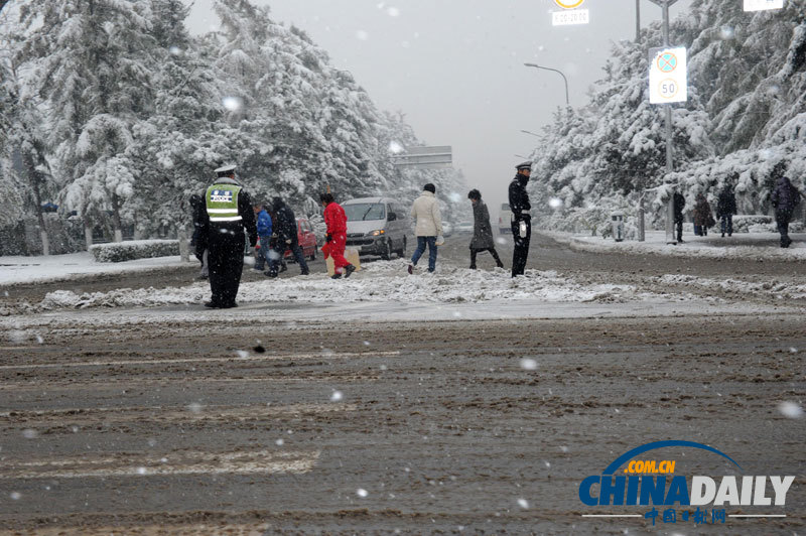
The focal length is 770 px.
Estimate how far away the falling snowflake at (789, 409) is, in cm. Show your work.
Opposite edges: (777, 408), (804, 411)
Real size ~ 14.2 cm
Apparent size = sqrt((804 - 777)**2 + (411 - 408)**2) = 27 px
Depth = focal length * real size / apparent size = 770 * 14.2 / 27 = 405.0 cm
